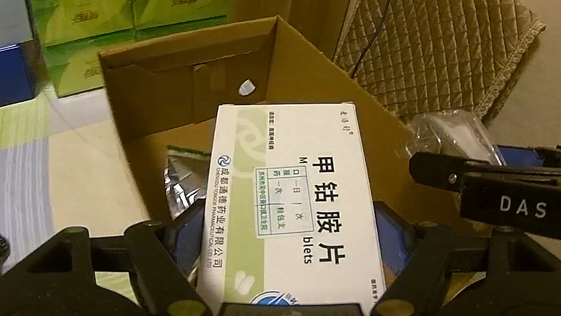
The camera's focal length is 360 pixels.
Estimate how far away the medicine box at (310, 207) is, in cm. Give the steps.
Actual size ≈ 6.8 cm
Opposite edges: (206, 205), (373, 209)
Size in pixels = √((373 - 206)² + (209 - 205)²) = 167 px
Depth = focal length × actual size / size in pixels = 360 × 6.8 / 167 = 14.7 cm
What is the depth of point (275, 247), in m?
0.129
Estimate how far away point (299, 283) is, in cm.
12.0
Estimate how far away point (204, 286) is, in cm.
11.8
